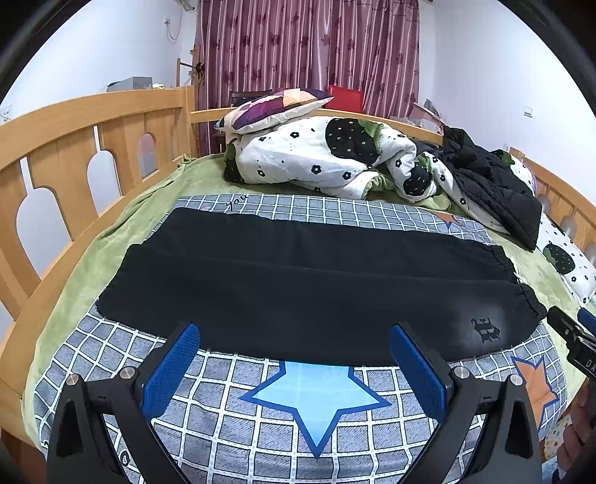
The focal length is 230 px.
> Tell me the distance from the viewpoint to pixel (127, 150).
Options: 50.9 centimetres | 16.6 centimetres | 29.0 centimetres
50.9 centimetres
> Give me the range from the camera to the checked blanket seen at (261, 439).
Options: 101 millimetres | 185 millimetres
185 millimetres
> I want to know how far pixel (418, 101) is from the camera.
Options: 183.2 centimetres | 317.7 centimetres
183.2 centimetres
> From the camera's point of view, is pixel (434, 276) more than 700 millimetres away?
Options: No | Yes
No
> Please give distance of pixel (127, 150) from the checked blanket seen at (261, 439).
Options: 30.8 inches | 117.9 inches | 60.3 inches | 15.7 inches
30.8 inches
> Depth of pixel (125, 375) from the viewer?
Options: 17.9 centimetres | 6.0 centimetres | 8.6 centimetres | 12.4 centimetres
6.0 centimetres
